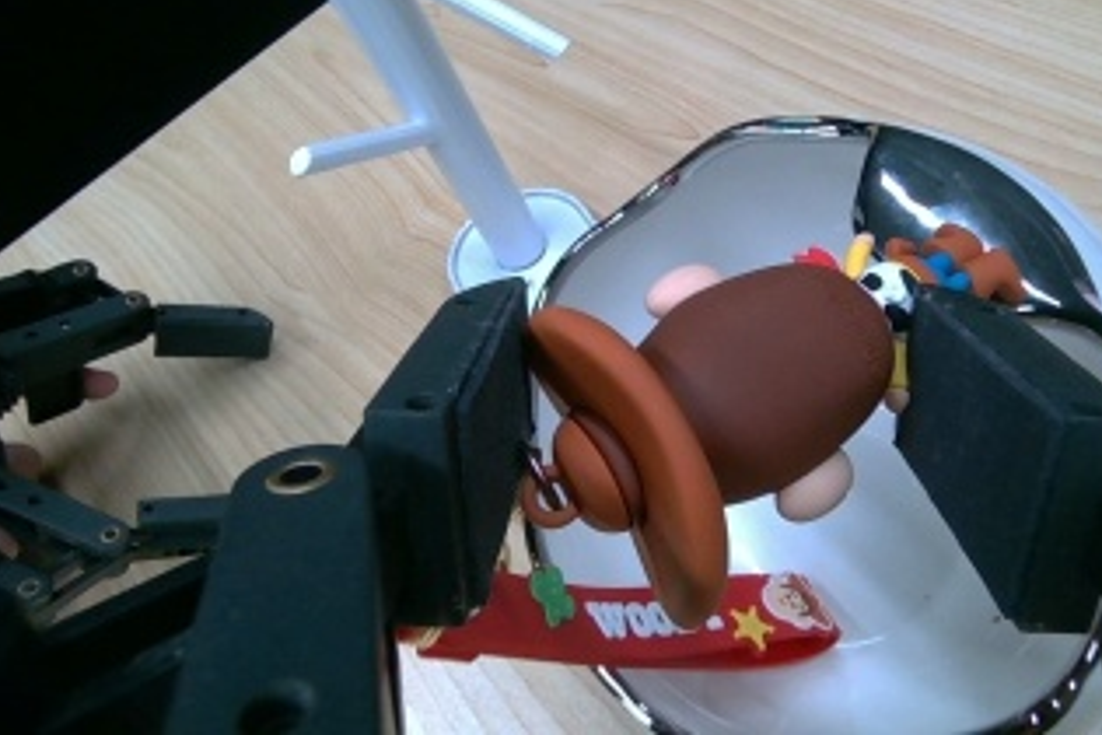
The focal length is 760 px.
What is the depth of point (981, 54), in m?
0.300
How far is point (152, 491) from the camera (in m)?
0.287
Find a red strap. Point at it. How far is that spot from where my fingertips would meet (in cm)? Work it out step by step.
Where the fingertips would meet: at (716, 359), depth ≈ 11.2 cm
Red strap: at (582, 624), depth ≈ 14.6 cm
Forward = object depth - fingertip depth = 14.6 - 11.2 = 3.4 cm
Right of the fingertips ≈ -2.3 cm
Down from the fingertips ≈ 5.3 cm
Distance = √(forward² + right² + down²) = √(3.4² + (-2.3)² + 5.3²) = 6.7 cm
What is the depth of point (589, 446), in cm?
8.5
